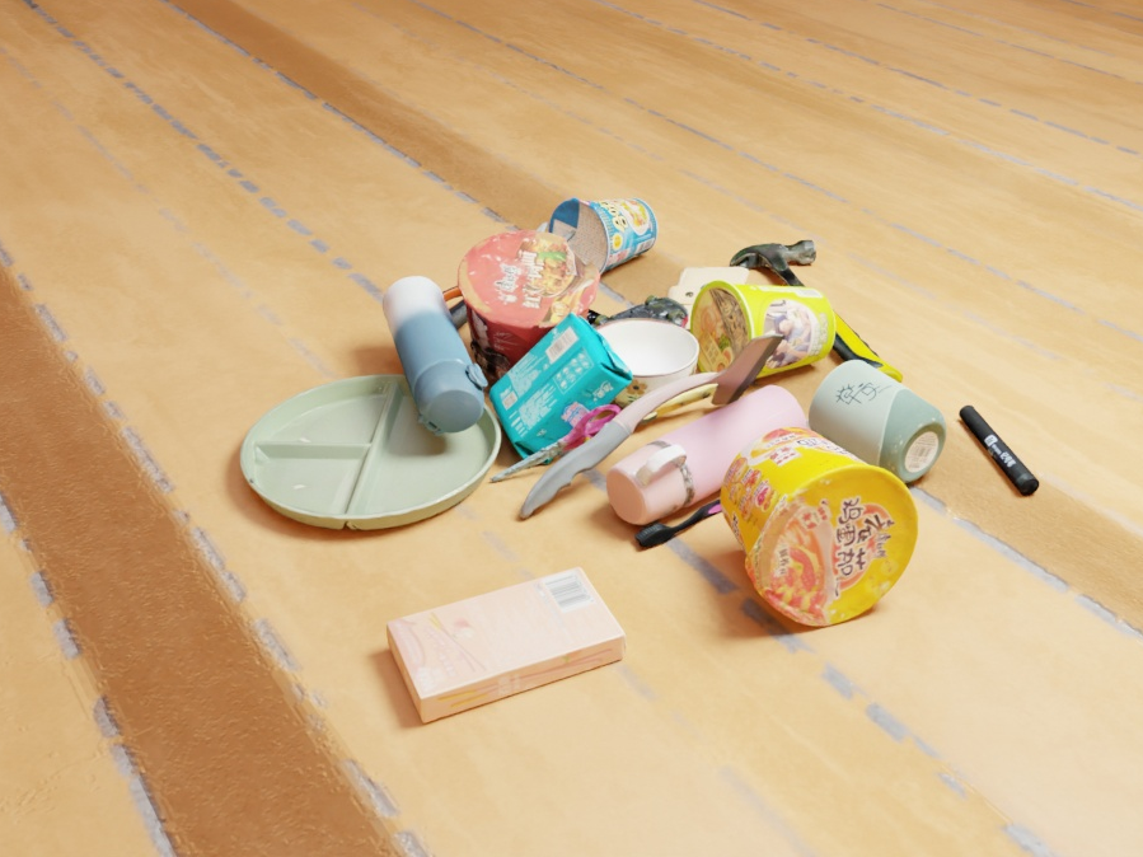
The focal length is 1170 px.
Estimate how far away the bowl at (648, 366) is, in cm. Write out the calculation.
Edges: (603, 338), (696, 338)
True span parallel to the image plane ≈ 9.3 cm
Span in the image = 696 − 603 = 93 px
Distance from the camera = focal length × true span / span in the image = 1170 × 9.3 / 93 = 117.0 cm
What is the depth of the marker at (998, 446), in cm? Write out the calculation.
Edges: (960, 409), (1034, 493)
True span parallel to the image plane ≈ 10.6 cm
Span in the image = √((1034 − 960)² + (493 − 409)²) = 112 px
Distance from the camera = focal length × true span / span in the image = 1170 × 10.6 / 112 = 110.7 cm
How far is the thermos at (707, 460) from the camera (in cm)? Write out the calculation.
Edges: (610, 505), (802, 409)
True span parallel to the image plane ≈ 19.0 cm
Span in the image = √((802 − 610)² + (505 − 409)²) = 215 px
Distance from the camera = focal length × true span / span in the image = 1170 × 19.0 / 215 = 103.4 cm
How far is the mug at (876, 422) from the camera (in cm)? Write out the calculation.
Edges: (820, 384), (938, 456)
True span parallel to the image plane ≈ 12.8 cm
Span in the image = √((938 − 820)² + (456 − 384)²) = 138 px
Distance from the camera = focal length × true span / span in the image = 1170 × 12.8 / 138 = 108.5 cm
